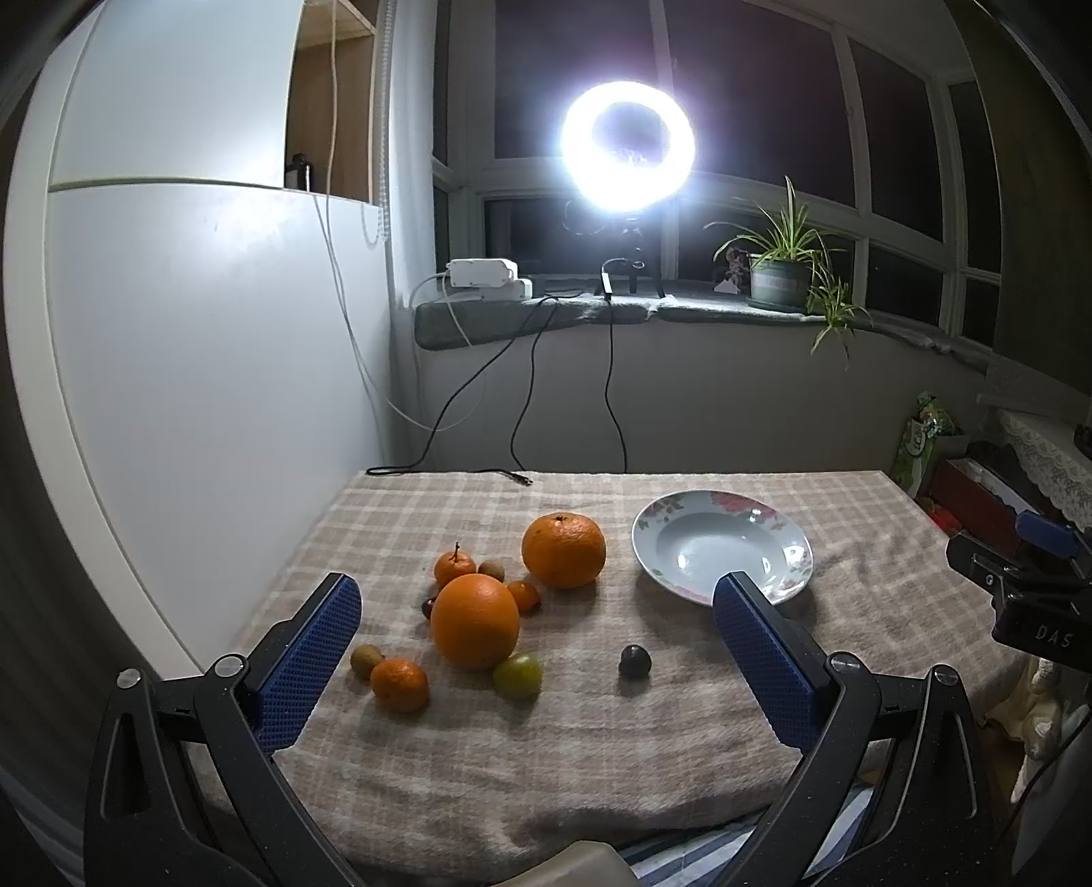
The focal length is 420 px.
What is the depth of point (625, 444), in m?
0.810
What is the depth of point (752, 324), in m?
0.695
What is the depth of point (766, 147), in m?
1.114
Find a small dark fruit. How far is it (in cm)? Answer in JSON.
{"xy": [635, 663], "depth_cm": 26.6}
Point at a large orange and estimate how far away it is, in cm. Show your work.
Position in the image: (563, 543)
Opposite edges: (521, 550), (605, 550)
Apparent size = 605 - 521 = 84 px
True size ≈ 7.1 cm
Depth = focal length · true size / apparent size = 420 · 7.1 / 84 = 35.5 cm
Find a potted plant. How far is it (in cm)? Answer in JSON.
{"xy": [783, 272], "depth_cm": 68.9}
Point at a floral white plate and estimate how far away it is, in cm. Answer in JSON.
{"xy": [691, 537], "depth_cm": 40.5}
